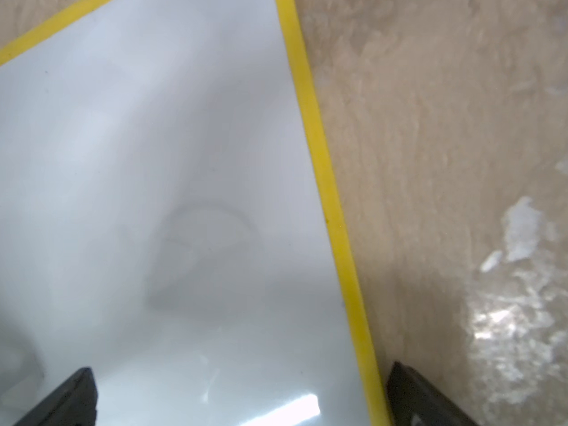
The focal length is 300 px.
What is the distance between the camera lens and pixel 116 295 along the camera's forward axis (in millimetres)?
123

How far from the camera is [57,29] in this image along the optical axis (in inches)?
4.66

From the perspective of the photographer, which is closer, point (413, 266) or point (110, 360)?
point (413, 266)

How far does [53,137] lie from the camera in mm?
123

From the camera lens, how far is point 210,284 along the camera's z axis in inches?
4.51

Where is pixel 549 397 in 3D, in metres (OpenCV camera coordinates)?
(0.076, 0.050, 0.098)

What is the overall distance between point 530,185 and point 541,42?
3.6cm

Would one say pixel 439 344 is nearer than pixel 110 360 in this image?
Yes

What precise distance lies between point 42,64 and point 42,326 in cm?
11.3

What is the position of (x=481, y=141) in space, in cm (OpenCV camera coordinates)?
(5.6, -1.9, 9.7)

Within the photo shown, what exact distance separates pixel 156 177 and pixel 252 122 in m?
0.044

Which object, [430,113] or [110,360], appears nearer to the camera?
[430,113]

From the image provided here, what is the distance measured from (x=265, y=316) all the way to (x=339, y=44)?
3.55 inches

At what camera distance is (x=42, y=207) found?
12.6cm

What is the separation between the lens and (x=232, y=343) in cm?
11.5

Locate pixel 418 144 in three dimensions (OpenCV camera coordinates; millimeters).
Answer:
(40, -20, 99)

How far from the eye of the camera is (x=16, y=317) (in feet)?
0.439

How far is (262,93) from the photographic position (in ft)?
0.348

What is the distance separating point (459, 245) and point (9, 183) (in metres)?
0.187

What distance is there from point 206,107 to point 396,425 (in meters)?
0.118

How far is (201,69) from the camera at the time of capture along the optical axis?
0.109 meters
